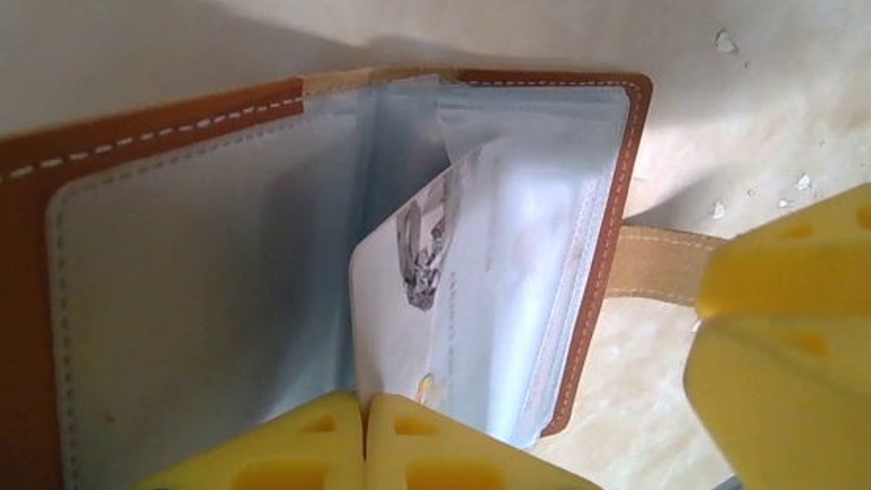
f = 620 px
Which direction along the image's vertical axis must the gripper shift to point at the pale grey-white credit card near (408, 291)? Up
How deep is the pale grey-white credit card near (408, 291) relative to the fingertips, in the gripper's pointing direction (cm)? About 1.4cm
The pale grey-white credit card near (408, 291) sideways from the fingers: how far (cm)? Right 0.7cm
